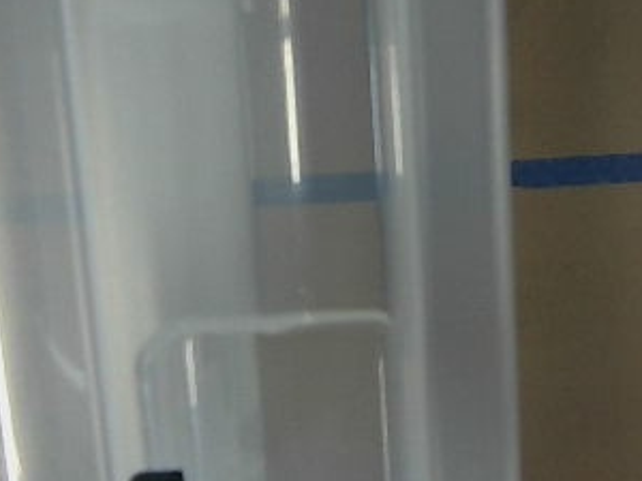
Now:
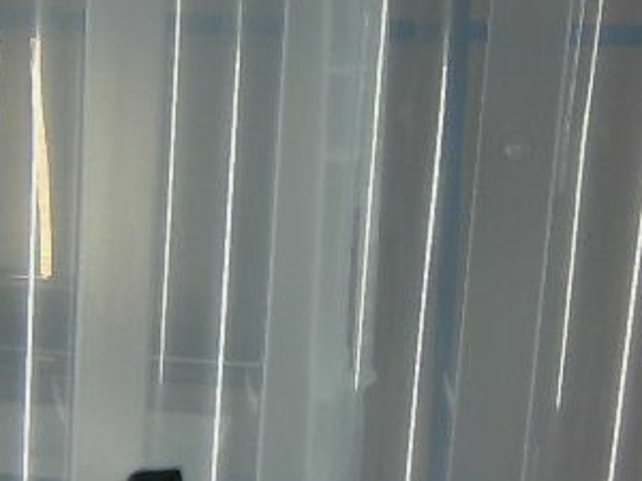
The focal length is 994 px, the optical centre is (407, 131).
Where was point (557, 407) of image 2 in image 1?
out of view
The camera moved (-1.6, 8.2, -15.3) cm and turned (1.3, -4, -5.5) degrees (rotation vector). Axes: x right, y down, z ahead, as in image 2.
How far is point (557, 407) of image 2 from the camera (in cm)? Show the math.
In image 1: out of view, so can't triangulate
Depth ≈ 49.7 cm
